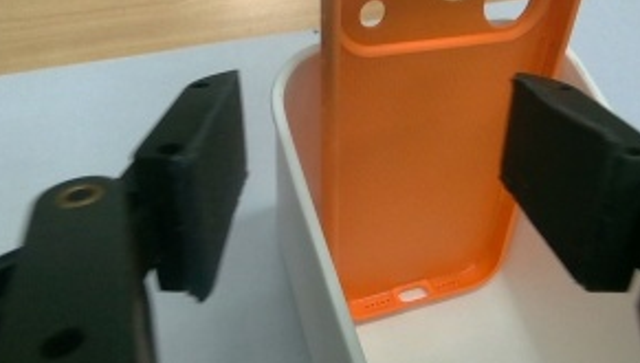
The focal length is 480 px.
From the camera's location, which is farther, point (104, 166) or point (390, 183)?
point (104, 166)

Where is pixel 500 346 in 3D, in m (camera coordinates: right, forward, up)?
(0.073, 0.193, -0.067)

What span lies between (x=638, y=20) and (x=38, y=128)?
0.347 metres

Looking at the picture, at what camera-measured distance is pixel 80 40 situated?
261 mm

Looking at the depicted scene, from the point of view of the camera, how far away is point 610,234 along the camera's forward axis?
8.1cm

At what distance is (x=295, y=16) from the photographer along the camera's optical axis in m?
0.285

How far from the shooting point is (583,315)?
6.27 inches

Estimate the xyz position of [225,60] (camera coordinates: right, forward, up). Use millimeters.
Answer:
(-47, 241, 61)

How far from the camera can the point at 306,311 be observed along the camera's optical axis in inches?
6.34

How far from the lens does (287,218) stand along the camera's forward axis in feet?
0.490

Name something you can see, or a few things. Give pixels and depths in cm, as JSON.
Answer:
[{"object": "case", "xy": [429, 139], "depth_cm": 15.2}]

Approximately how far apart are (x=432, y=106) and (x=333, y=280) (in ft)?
0.222

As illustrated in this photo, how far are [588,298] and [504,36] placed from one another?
9.1 centimetres

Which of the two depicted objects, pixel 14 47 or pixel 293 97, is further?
pixel 14 47

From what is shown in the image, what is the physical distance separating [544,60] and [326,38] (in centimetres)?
7.3

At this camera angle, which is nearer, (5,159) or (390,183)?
(390,183)

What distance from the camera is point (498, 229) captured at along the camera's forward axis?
7.32 inches

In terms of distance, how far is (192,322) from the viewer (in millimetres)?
187
